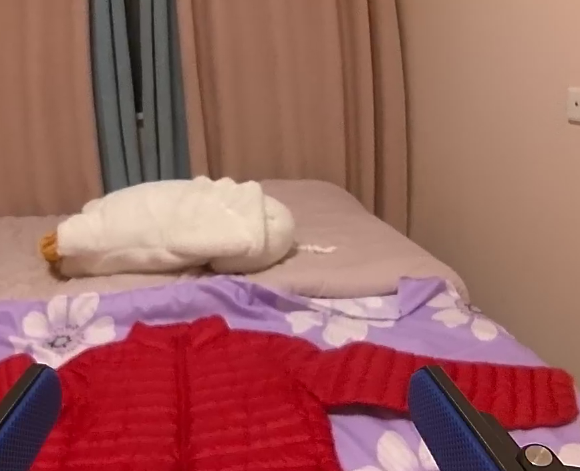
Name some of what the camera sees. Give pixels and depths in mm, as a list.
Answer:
- bed (345, 225): 1123 mm

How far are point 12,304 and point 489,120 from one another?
1.343 meters

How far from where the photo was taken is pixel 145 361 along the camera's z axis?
1.991 ft

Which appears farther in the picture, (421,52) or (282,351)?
(421,52)

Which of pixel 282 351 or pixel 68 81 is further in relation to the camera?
pixel 68 81

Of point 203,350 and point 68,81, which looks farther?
point 68,81

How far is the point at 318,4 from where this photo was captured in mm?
1358

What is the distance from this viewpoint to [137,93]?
4.483ft

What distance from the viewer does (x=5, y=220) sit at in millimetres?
1295

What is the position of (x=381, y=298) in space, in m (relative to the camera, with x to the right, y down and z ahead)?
(0.190, 0.128, 0.830)

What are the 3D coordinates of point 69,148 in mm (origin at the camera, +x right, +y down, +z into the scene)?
(-810, -334, 1360)

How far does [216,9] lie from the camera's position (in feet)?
4.260

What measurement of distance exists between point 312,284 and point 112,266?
0.427 meters

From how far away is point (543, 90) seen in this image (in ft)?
2.815

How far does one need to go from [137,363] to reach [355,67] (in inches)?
51.24

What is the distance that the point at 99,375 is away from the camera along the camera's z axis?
0.562 m

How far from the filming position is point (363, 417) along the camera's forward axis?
0.507 m

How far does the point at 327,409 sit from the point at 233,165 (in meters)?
1.116
